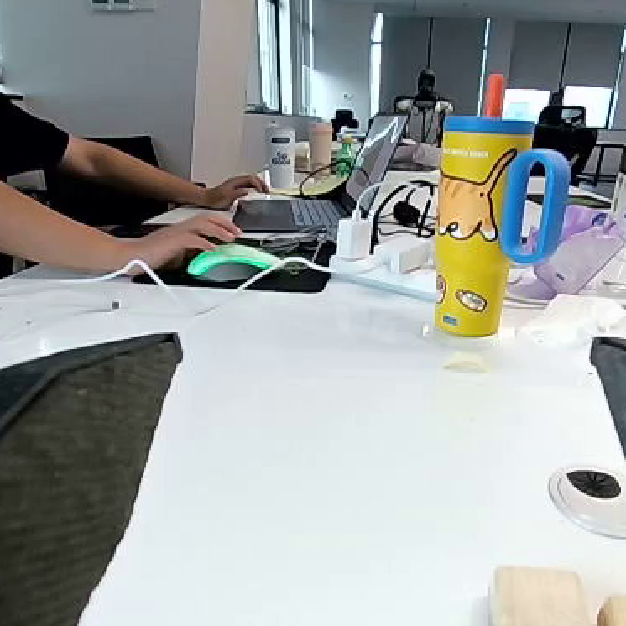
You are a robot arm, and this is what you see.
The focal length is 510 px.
Can the hand, opened 0.08 m, get around the yellow cup @ (487, 161)?
No
What is the true length of the yellow cup @ (487, 161), not its size in pixels? Reply in plain English.
I'd say 0.201 m.
Find the depth of the yellow cup @ (487, 161). Reply in plain English.
0.444 m or so.
